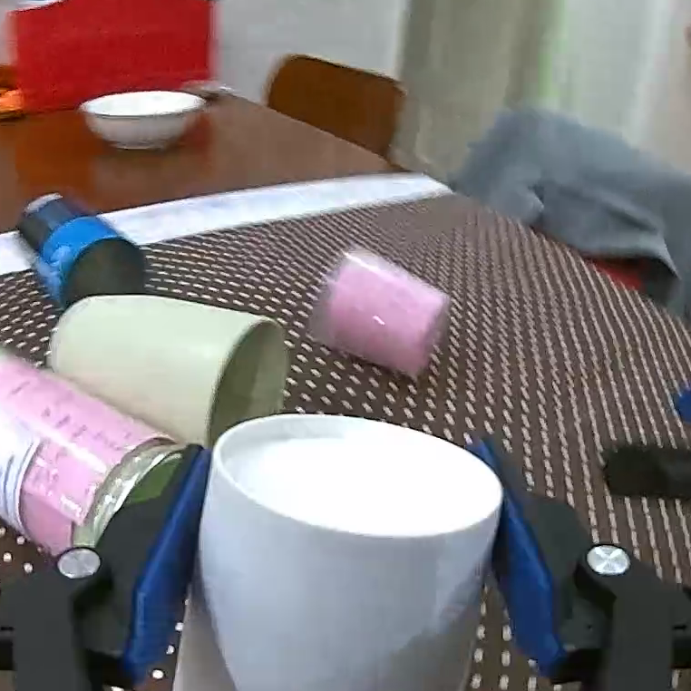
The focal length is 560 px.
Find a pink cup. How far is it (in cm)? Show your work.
Pixel: (377, 313)
Opposite edges: (363, 358), (399, 267)
Size in pixels = √((399 − 363)² + (358 − 267)²) = 98 px
Real size ≈ 5.8 cm
Depth = focal length × real size / size in pixels = 560 × 5.8 / 98 = 33.1 cm
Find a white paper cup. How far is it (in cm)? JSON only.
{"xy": [346, 538], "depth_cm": 7.8}
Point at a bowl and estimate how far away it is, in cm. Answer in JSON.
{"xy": [145, 121], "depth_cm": 67.1}
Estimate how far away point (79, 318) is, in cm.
25.6
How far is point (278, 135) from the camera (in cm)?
81.6
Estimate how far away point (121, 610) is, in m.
0.069
